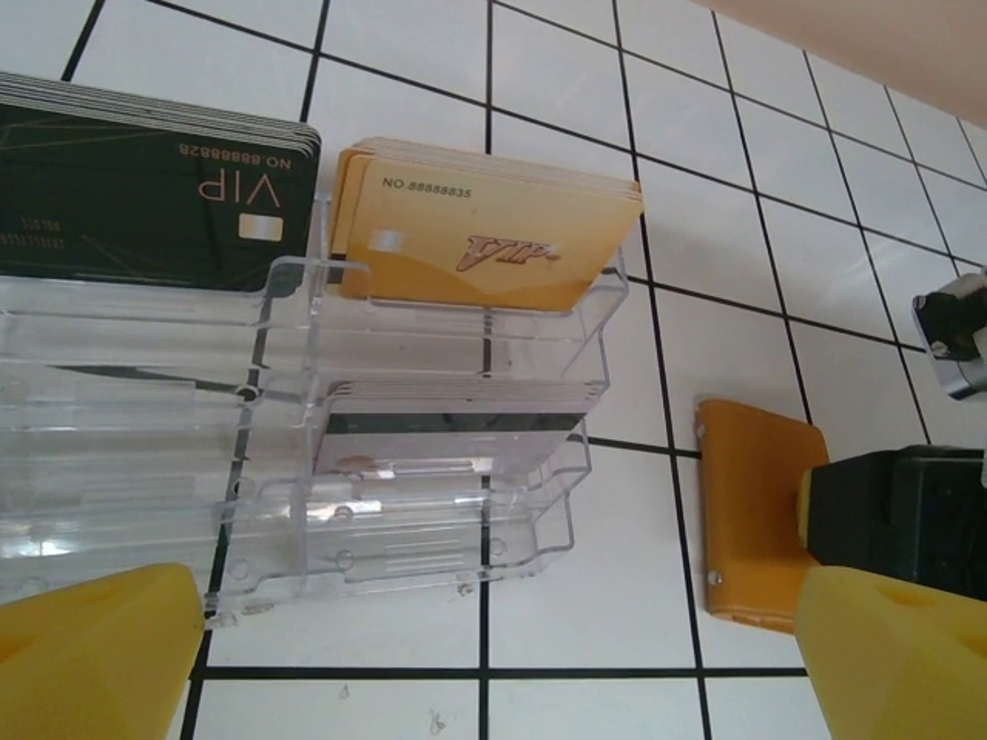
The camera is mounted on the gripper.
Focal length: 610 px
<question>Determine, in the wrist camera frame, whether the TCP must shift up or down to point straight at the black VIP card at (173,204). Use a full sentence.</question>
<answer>For the jaws to point directly at the black VIP card at (173,204), the camera frame direction is up.</answer>
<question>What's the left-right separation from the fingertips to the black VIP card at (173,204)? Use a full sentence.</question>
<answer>Measured sideways from the fingers, the position of the black VIP card at (173,204) is 8.2 centimeters left.</answer>
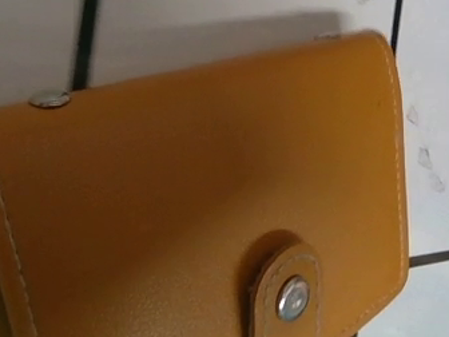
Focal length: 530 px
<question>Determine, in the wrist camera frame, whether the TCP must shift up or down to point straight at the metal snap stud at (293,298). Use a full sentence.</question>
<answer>For the jaws to point directly at the metal snap stud at (293,298), the camera frame direction is down.</answer>
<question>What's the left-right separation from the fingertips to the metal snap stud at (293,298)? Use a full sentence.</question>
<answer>Measured sideways from the fingers, the position of the metal snap stud at (293,298) is 1.1 centimeters right.</answer>
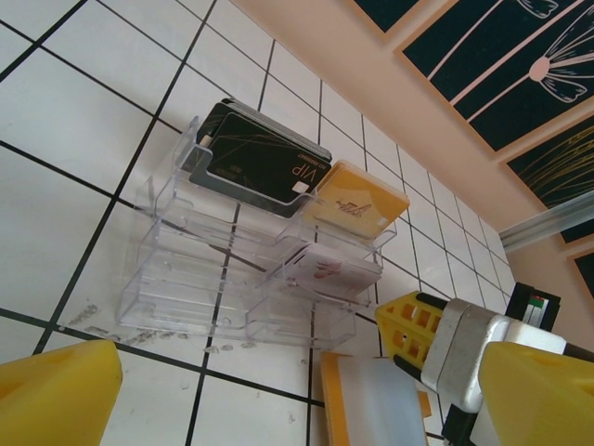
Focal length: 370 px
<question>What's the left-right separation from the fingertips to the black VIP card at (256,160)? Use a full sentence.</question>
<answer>Measured sideways from the fingers, the position of the black VIP card at (256,160) is 2.7 centimeters left.</answer>
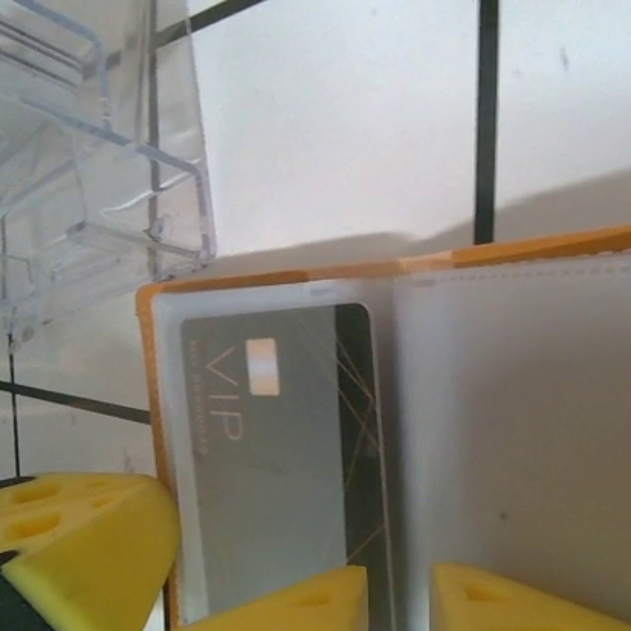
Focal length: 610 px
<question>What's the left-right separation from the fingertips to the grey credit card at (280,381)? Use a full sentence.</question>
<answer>Measured sideways from the fingers, the position of the grey credit card at (280,381) is 2.1 centimeters left.</answer>
